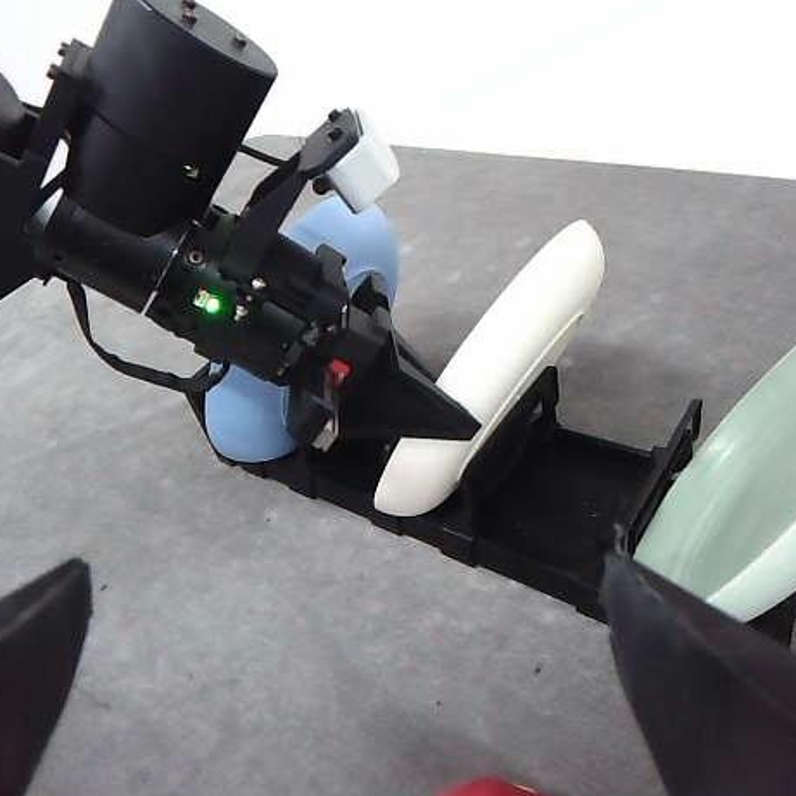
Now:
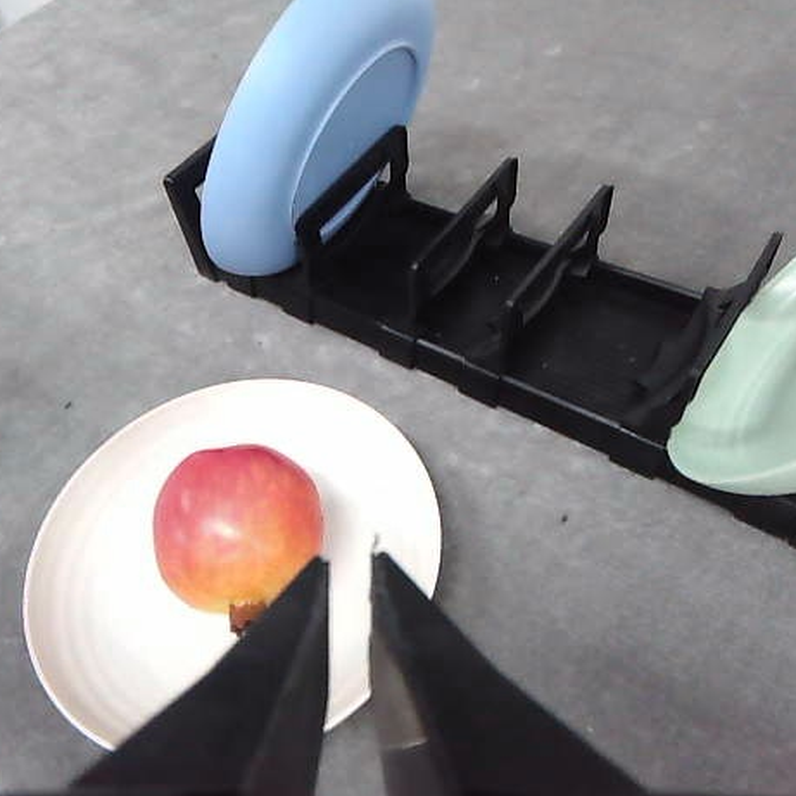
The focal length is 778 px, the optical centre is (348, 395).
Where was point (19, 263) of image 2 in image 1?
[68, 461]
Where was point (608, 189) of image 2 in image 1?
[551, 369]
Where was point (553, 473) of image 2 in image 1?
[527, 627]
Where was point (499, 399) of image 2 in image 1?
[477, 559]
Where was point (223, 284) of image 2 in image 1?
[238, 468]
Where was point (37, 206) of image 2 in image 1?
[85, 410]
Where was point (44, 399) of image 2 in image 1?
hidden
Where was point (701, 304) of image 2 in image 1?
[651, 461]
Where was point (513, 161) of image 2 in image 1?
hidden
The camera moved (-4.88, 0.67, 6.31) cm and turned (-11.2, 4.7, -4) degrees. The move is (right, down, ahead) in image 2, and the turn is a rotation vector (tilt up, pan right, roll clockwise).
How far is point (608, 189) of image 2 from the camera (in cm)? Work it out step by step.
In image 1: (551, 369)
Lens distortion: small
Corrected for the turn = (551, 369) rotated by (11.2, -4.7, 4) degrees = (495, 228)
Parallax in x = 495 - 608 = -113 px
Pixels from centre = 495 - 348 = 147 px
Depth = (focal length * move right - pixels from centre * move ahead) / parallax = (778 * (-4.88) - 147 * 6.31) / (-113) = (-3796.64 - 927.57) / (-113) = -4724.21 / (-113) = 41.8 cm
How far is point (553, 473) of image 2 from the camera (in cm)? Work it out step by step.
In image 1: (527, 627)
Lens distortion: small
Corrected for the turn = (527, 627) rotated by (11.2, -4.7, 4) degrees = (445, 476)
Parallax in x = 445 - 553 = -108 px
Pixels from centre = 445 - 348 = 97 px
Depth = (focal length * move right - pixels from centre * move ahead) / parallax = (778 * (-4.88) - 97 * 6.31) / (-108) = (-3796.64 - 612.07) / (-108) = -4408.71 / (-108) = 40.8 cm
